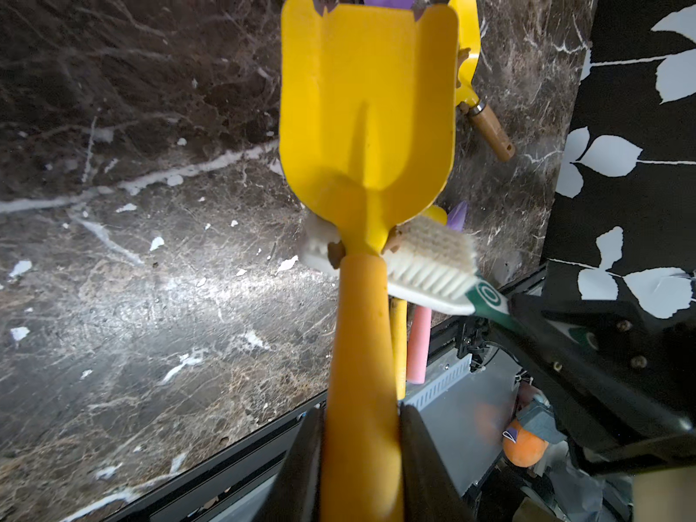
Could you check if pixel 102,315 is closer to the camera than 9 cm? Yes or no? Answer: No
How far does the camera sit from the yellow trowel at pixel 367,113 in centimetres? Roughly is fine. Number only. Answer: 12
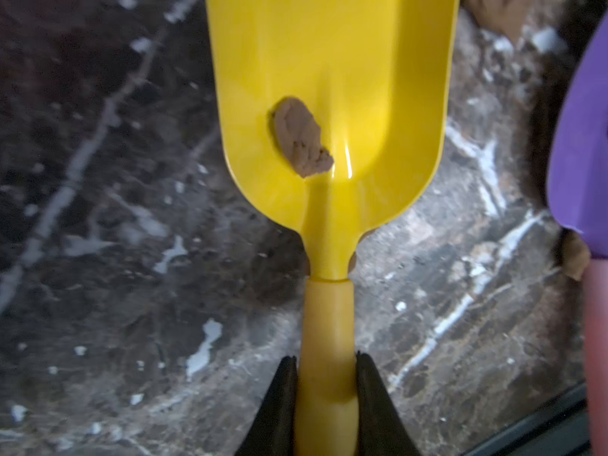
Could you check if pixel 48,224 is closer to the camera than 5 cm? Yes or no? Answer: No
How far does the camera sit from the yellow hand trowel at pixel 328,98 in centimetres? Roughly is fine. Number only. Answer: 9
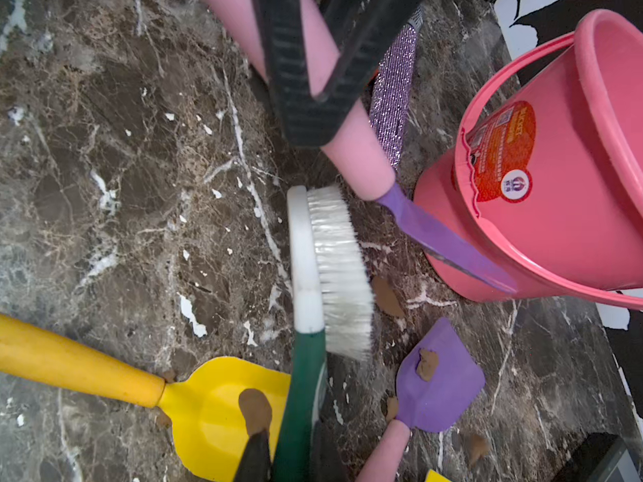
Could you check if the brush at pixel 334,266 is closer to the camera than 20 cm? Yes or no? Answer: Yes
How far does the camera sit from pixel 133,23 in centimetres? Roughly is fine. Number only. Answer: 27
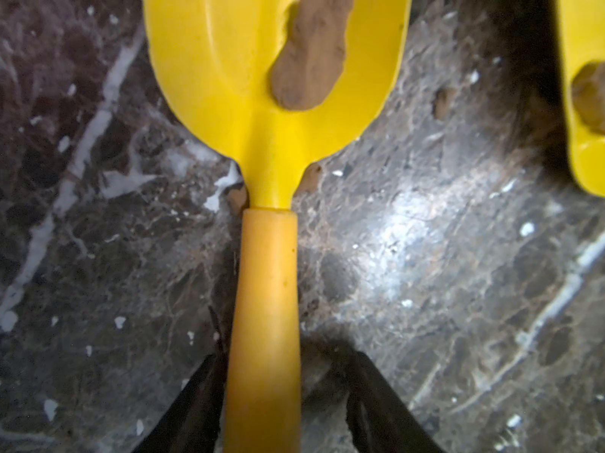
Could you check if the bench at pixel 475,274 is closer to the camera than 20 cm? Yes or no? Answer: Yes
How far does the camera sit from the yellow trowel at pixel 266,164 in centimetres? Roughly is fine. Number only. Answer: 7
